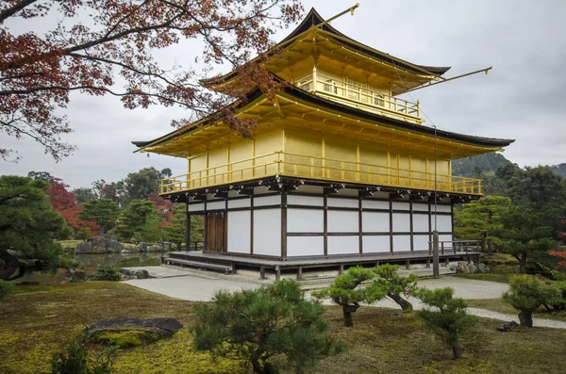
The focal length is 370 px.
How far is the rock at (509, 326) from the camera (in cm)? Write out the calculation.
Opposite edges: (496, 328), (519, 324)
Physical span ≈ 42.4 cm
Apparent span = √((519 - 496)² + (328 - 324)²) = 23 px
Distance from the camera = focal length · physical span / apparent span = 370 · 42.4 / 23 = 682.1 cm
